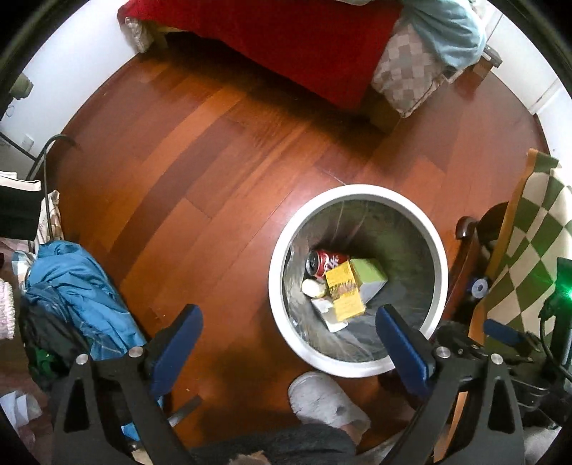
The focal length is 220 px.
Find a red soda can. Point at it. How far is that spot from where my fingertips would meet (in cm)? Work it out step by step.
Where the fingertips would meet: pixel (287, 300), depth ≈ 13.1 cm
Red soda can: pixel (320, 260), depth ≈ 41.8 cm
Forward = object depth - fingertip depth = 41.8 - 13.1 = 28.7 cm
Right of the fingertips ≈ 6.3 cm
Down from the fingertips ≈ -0.1 cm
Total distance = √(forward² + right² + down²) = √(28.7² + 6.3² + (-0.1)²) = 29.4 cm
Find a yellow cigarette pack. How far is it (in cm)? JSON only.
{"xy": [342, 284], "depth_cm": 38.4}
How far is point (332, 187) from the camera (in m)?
0.564
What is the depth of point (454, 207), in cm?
55.5
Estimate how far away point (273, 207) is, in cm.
55.3
